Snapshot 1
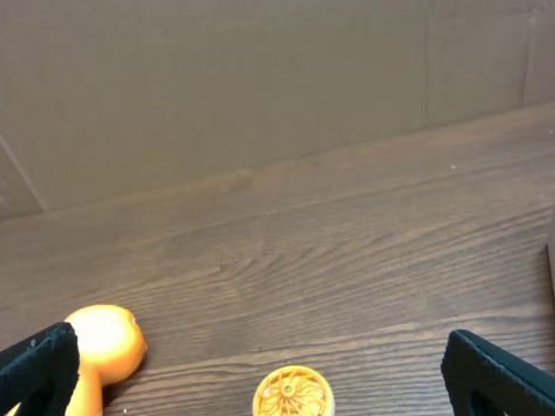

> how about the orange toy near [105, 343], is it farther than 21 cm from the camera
Yes
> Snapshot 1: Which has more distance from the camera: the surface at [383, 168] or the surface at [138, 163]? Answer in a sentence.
Of the surface at [138, 163] and the surface at [383, 168], the camera is farther from the surface at [138, 163].
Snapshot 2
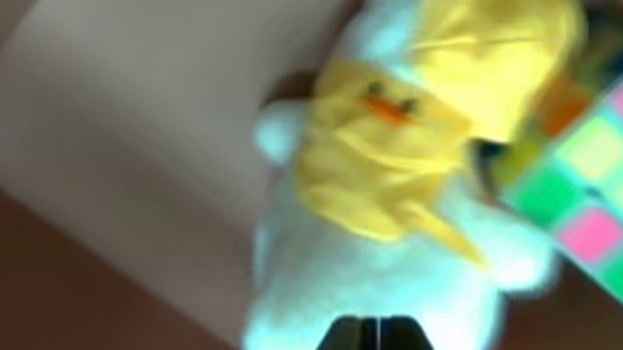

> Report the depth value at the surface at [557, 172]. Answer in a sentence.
The photo places the surface at [557, 172] at a depth of 19.5 cm.
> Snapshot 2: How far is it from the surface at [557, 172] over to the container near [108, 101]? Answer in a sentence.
The estimated distance from the container near [108, 101] to the surface at [557, 172] is 14.5 cm.
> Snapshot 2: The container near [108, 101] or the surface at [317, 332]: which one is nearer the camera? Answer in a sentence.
Weighing the container near [108, 101] against the surface at [317, 332] for camera distance, the nearer is the surface at [317, 332].
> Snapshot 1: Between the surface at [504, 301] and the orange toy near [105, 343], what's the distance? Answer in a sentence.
distance from the surface at [504, 301] to the orange toy near [105, 343] is roughly 30.5 cm
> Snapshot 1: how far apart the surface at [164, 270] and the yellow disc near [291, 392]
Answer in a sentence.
The estimated distance from the yellow disc near [291, 392] to the surface at [164, 270] is 22.9 cm.
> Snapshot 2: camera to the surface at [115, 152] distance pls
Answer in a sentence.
The surface at [115, 152] appears at a camera distance of 25.9 cm.
